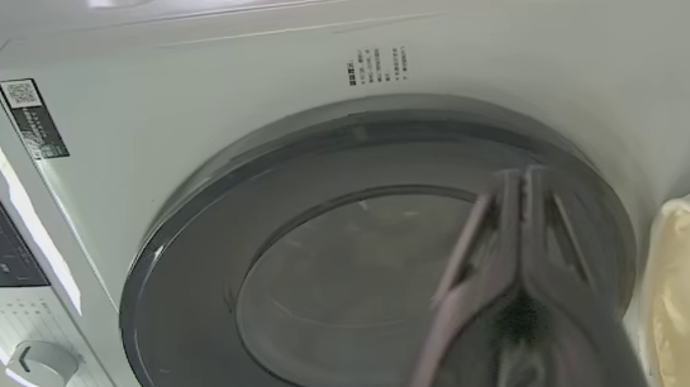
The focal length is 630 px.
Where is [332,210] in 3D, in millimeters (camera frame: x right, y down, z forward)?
(-10, 14, 575)

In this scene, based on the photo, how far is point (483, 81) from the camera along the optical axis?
51.0 cm

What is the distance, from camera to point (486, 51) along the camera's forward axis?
49.2 centimetres

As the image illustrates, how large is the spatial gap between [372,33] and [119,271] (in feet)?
1.000

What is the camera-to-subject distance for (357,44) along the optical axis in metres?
0.488

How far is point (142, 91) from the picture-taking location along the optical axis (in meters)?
0.509

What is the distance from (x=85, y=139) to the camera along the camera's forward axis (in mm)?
532

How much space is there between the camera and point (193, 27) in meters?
0.500

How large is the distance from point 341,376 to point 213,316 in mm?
192

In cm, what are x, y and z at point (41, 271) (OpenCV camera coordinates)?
(-24.3, 6.0, 61.1)

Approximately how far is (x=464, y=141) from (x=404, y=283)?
0.779 feet

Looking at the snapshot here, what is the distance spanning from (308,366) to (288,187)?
285 millimetres

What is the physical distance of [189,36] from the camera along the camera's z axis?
48.9cm

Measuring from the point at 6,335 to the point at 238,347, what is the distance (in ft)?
0.632

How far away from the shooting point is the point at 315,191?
0.548m

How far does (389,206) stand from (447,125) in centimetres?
12.5

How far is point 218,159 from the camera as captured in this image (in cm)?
53.9

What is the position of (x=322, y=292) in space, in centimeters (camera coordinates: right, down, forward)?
(-2.0, 9.7, 67.3)
